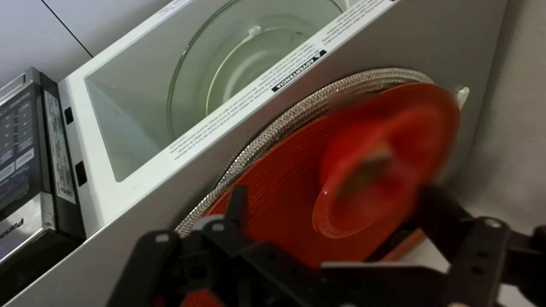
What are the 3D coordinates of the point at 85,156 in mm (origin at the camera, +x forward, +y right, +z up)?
(288, -174, -1)

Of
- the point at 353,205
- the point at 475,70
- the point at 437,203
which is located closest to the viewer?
the point at 437,203

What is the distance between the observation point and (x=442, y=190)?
0.733 metres

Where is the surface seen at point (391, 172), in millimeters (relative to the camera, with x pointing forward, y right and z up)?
(322, 120, -17)

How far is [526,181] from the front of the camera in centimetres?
52.4

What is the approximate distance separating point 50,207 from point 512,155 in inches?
24.69

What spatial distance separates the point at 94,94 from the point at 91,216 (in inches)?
7.68

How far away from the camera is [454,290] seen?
0.075m

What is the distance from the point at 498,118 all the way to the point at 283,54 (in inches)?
14.04

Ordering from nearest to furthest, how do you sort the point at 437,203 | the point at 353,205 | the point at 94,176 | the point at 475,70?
the point at 437,203
the point at 94,176
the point at 353,205
the point at 475,70

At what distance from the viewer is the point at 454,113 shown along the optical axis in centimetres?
39.8

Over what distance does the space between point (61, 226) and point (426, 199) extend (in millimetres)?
233

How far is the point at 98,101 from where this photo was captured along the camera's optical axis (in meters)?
0.365

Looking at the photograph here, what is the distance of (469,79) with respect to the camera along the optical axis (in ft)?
1.337

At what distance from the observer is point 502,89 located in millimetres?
458

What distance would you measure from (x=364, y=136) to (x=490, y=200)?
0.529 metres

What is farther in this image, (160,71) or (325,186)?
(160,71)

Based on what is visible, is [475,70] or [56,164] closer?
[56,164]

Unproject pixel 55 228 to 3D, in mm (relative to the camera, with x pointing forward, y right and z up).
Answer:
(213, -149, -50)

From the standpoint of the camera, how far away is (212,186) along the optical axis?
0.847 ft

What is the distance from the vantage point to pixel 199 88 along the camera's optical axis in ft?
1.532

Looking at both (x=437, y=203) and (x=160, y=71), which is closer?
(x=437, y=203)

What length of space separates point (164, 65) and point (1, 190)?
24.6 cm
